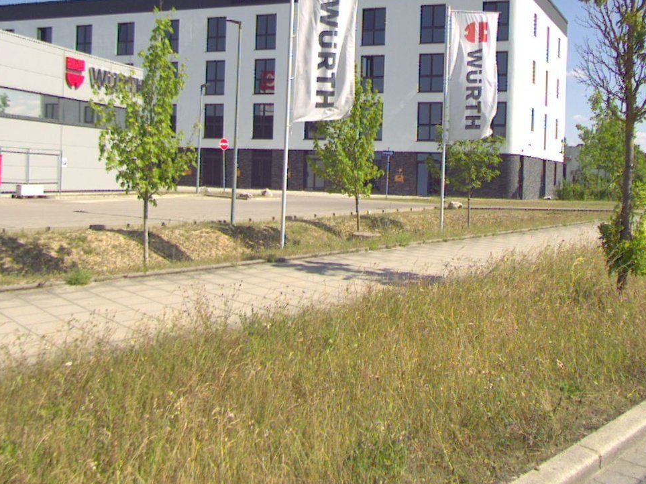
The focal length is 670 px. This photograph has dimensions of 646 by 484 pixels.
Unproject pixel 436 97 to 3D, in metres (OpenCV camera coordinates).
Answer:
(7.51, -9.19, 43.61)

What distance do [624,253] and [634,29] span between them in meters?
2.48

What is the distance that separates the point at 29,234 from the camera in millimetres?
15879

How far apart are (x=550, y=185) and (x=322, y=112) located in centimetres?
3991

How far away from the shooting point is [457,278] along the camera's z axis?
766 centimetres

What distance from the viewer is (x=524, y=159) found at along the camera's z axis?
4389cm

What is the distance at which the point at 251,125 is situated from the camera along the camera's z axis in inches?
1903

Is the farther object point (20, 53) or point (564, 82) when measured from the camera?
point (564, 82)

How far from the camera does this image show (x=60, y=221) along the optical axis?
745 inches

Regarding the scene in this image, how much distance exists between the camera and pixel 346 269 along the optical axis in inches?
358

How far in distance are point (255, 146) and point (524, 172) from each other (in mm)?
18921

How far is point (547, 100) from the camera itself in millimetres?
48991

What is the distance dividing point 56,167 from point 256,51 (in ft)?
70.4

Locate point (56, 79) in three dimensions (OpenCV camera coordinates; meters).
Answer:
(-12.23, -7.17, 29.79)

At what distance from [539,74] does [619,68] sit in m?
41.6

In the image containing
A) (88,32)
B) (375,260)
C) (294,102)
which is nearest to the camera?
(375,260)

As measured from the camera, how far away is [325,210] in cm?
2696

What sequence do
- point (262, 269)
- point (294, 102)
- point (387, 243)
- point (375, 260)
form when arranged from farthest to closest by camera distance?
point (294, 102) → point (387, 243) → point (375, 260) → point (262, 269)

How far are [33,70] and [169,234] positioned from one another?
15481 millimetres

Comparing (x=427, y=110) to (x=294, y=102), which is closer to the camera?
(x=294, y=102)

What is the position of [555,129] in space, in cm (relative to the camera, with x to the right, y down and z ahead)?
(1820, -848, 5193)

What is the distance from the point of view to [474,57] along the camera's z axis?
20031 mm

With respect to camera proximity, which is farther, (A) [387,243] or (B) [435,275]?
(A) [387,243]
